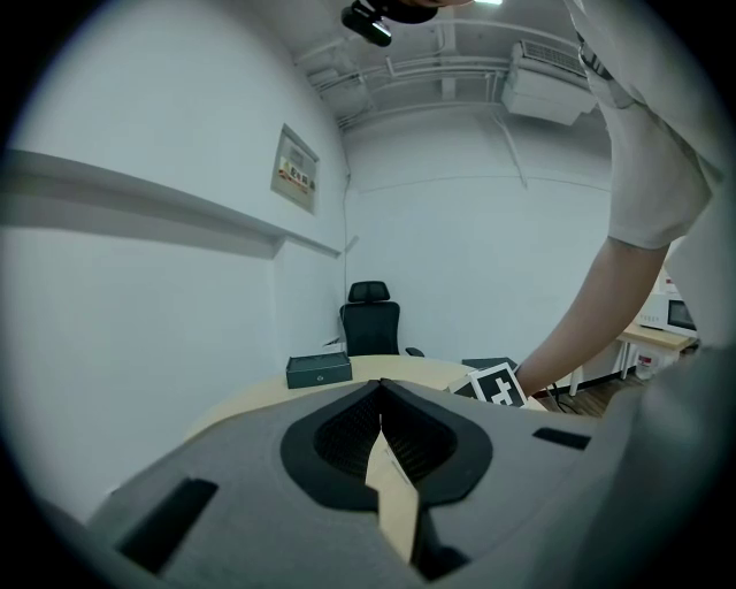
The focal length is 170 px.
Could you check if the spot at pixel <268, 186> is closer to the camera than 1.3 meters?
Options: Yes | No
Yes
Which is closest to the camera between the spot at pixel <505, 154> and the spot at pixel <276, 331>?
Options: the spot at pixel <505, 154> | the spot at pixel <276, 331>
the spot at pixel <276, 331>
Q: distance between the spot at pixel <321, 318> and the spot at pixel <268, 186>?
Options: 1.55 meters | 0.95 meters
0.95 meters
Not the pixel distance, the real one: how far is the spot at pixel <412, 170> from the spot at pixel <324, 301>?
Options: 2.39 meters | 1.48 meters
1.48 meters
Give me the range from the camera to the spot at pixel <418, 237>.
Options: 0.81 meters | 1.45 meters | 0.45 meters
1.45 meters
